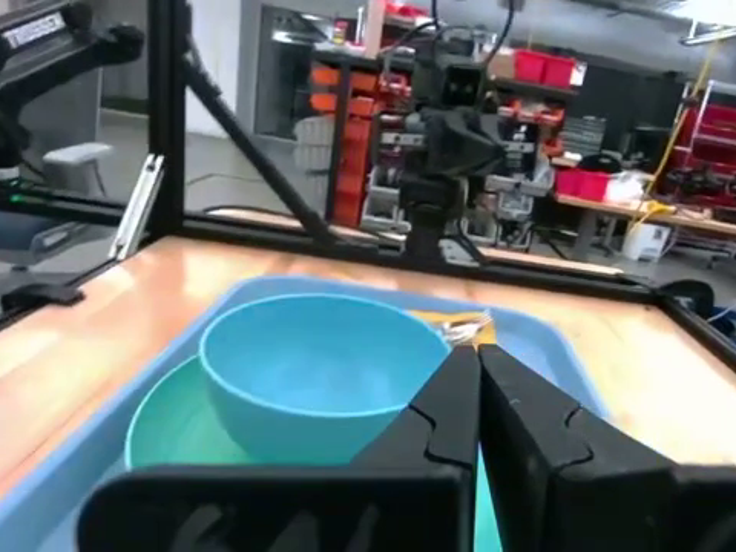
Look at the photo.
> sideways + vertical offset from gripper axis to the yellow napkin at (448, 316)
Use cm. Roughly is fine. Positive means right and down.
1, 17
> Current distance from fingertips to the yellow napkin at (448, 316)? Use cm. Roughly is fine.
42
